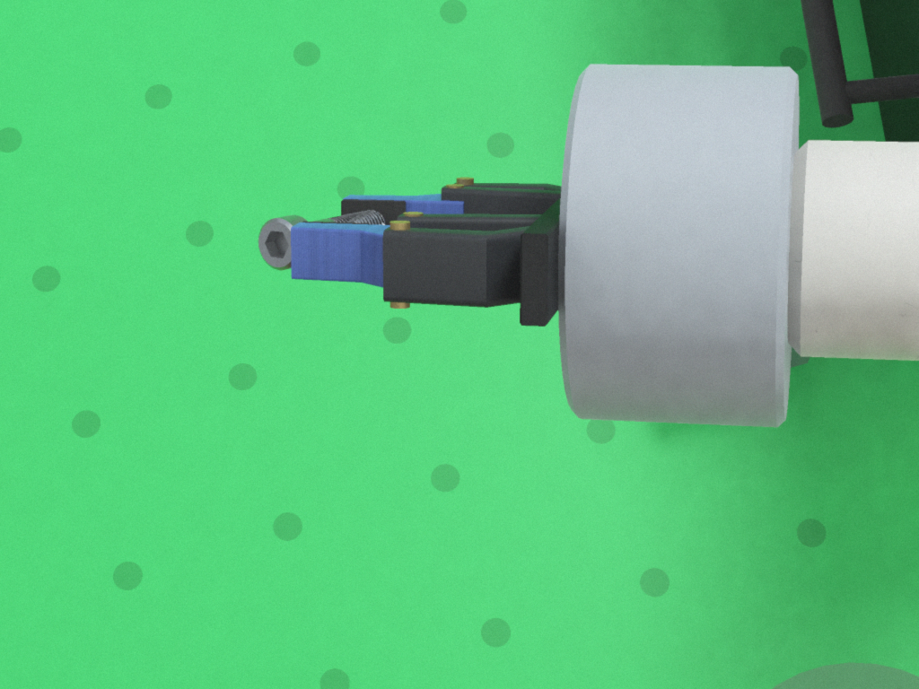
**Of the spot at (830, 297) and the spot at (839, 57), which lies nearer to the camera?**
spot at (830, 297)

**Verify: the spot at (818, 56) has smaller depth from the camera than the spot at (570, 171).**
no

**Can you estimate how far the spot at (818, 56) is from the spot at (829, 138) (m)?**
0.075

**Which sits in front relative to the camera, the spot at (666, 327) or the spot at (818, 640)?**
spot at (666, 327)

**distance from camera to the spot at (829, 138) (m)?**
0.825

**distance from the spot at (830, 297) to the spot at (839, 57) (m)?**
0.278

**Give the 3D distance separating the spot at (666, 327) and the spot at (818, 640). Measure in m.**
0.308

